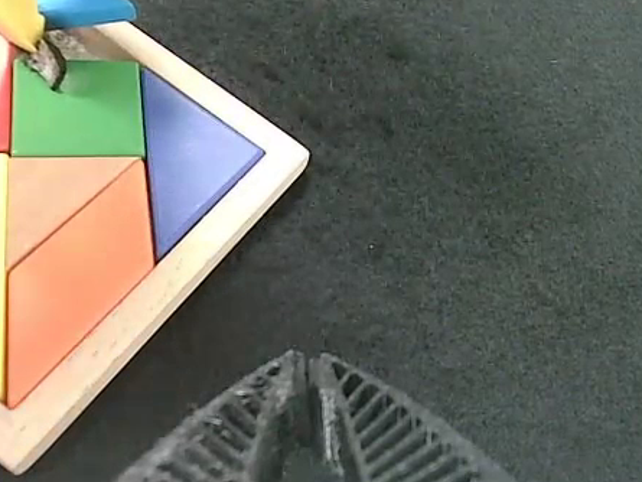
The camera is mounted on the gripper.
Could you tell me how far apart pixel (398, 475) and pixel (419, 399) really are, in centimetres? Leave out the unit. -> 9.1
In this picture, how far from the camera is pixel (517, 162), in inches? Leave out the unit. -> 9.2
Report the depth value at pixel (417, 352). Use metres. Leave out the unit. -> 0.192
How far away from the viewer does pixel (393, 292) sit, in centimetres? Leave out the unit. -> 19.9
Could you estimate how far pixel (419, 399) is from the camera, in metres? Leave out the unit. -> 0.186
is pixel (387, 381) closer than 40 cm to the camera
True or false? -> true
